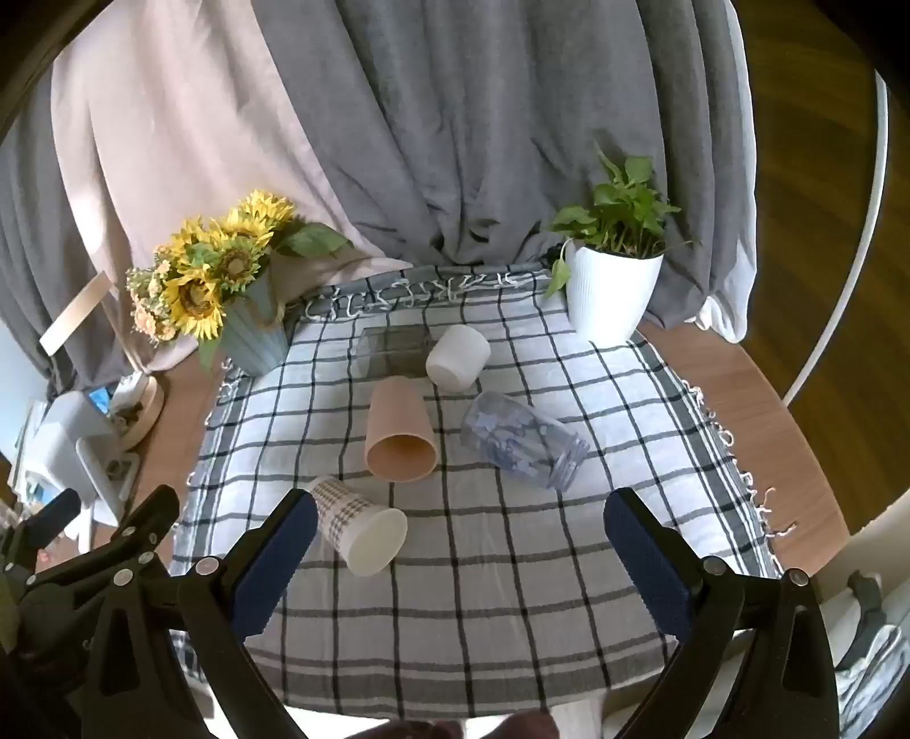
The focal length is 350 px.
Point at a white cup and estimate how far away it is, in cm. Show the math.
Location: (459, 355)
Edge pixels: (438, 387), (476, 331)
Span in the image = √((476 − 438)² + (387 − 331)²) = 68 px
True span ≈ 8.3 cm
Distance = focal length × true span ÷ span in the image = 350 × 8.3 ÷ 68 = 42.7 cm
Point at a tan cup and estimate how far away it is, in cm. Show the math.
Location: (399, 452)
Edge pixels: (401, 377), (401, 482)
Span in the image = 482 − 377 = 105 px
True span ≈ 11.9 cm
Distance = focal length × true span ÷ span in the image = 350 × 11.9 ÷ 105 = 39.7 cm
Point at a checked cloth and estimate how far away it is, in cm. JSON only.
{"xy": [507, 604], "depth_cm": 27.0}
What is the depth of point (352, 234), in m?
0.57
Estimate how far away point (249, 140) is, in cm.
34.0
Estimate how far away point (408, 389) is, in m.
0.39
